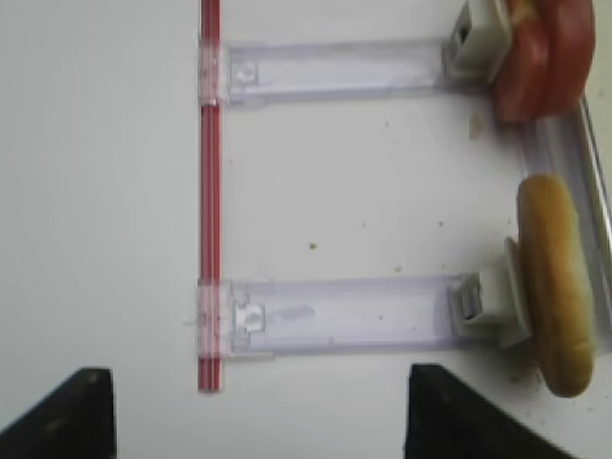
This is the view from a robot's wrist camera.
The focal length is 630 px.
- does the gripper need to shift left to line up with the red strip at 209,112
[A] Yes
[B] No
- A
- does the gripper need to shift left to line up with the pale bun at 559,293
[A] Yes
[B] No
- B
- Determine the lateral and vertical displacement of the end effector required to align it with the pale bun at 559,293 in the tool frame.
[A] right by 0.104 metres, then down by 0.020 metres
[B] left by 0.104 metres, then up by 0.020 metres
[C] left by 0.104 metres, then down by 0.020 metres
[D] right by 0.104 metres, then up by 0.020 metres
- A
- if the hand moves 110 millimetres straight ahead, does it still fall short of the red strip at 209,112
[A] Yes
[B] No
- A
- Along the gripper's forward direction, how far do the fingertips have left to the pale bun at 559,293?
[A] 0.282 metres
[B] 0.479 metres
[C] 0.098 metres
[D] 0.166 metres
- C
